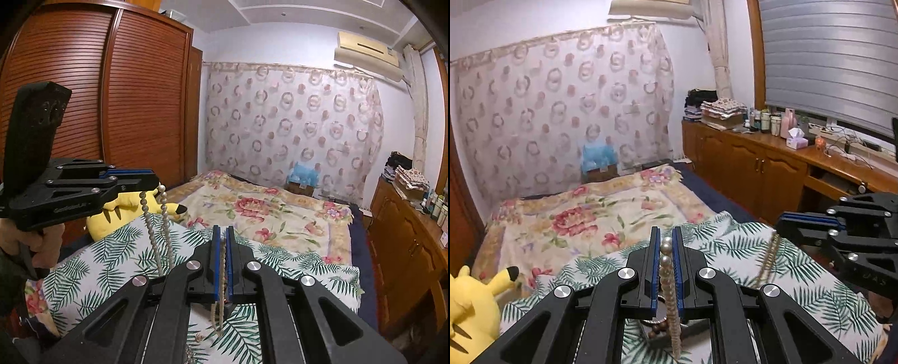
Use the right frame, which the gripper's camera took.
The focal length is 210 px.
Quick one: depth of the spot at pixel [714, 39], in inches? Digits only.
70.1
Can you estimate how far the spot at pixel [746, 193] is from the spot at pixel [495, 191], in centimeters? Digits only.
244.7
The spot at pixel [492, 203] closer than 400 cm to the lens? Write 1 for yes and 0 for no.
1
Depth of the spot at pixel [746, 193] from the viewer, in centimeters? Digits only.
168.1
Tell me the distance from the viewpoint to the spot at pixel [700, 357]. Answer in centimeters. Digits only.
23.6
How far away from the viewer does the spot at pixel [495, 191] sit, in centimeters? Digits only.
153.7
